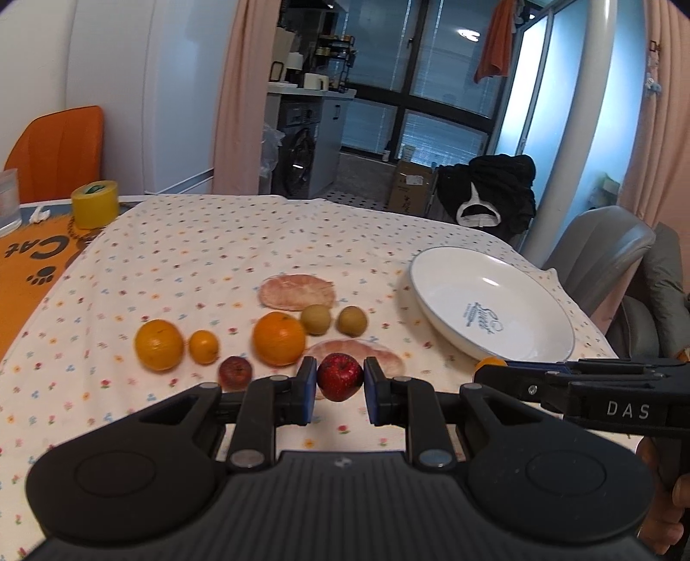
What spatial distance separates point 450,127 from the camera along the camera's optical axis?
240.8 cm

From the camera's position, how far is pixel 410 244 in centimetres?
47.2

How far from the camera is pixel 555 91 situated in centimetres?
116.8

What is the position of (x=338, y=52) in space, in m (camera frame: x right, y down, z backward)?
(-0.025, -1.998, -2.178)

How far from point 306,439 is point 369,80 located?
292.3cm

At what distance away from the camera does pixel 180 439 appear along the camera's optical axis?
0.06 meters

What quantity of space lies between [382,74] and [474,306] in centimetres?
272.9

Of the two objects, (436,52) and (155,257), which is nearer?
(155,257)

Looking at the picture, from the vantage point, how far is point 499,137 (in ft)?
6.95

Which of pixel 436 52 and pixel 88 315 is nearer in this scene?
pixel 88 315

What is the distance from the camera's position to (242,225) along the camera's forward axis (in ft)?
1.41

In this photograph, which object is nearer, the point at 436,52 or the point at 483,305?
the point at 483,305

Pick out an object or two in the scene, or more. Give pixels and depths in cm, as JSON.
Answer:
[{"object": "red apple", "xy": [340, 376], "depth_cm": 13.7}, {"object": "small tangerine", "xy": [204, 345], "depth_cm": 22.2}, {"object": "flowered tablecloth", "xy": [207, 242], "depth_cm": 37.4}, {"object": "yellow tape roll", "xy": [95, 203], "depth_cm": 34.6}]

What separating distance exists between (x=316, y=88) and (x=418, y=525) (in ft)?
6.97

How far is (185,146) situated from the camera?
2.931 feet

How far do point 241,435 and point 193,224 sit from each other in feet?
1.32

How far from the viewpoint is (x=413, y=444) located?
0.07 meters

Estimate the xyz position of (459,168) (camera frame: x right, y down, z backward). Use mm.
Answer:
(483, -492, -1196)
